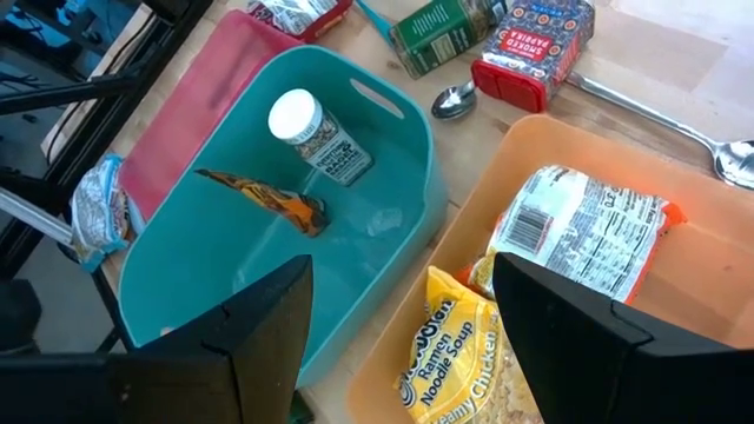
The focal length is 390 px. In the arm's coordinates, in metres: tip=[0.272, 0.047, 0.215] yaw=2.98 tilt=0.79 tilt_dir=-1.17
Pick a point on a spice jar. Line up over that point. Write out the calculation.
Spice jar: at (315, 133)
Where the gripper would land: (523, 305)
Offset right in the picture ≈ -0.132 m
Offset up in the picture ≈ 0.131 m
Picture right, in the arm's axes = (cos(yaw), sin(yaw)) = (cos(2.98), sin(2.98)) = (-0.987, 0.161)
Picture up, in the arm's axes = (-sin(yaw), cos(yaw)) = (-0.161, -0.987)
Move = offset right * picture right + offset up * picture up = -0.132 * (-0.987, 0.161) + 0.131 * (-0.161, -0.987) = (0.109, -0.151) m
Target = tip + move = (0.272, 0.047) + (0.109, -0.151) = (0.381, -0.104) m
Distance to move = sqrt(0.109^2 + (-0.151)^2) = 0.186 m
Lined up before moving (within 0.02 m)? 0.186 >= 0.02, so no
